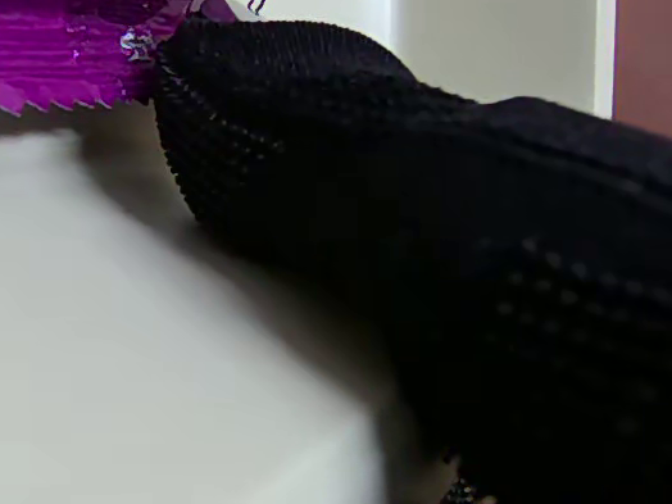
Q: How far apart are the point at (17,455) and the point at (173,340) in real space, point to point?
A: 0.022 m
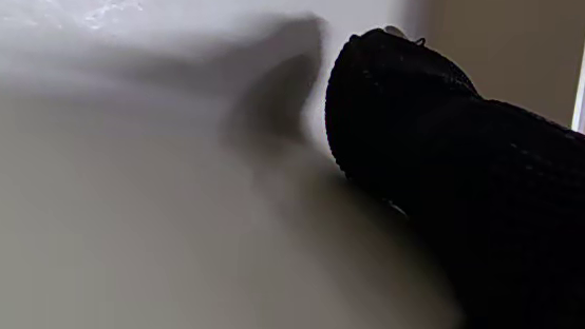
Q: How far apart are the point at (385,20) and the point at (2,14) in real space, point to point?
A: 0.085 m
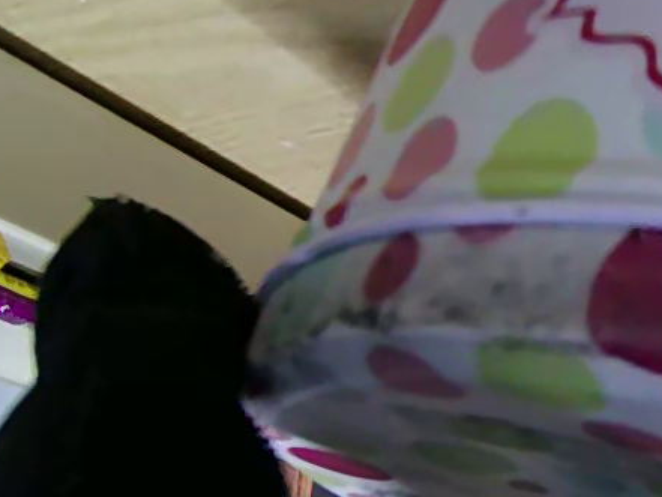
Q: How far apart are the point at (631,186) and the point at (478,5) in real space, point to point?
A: 0.031 m
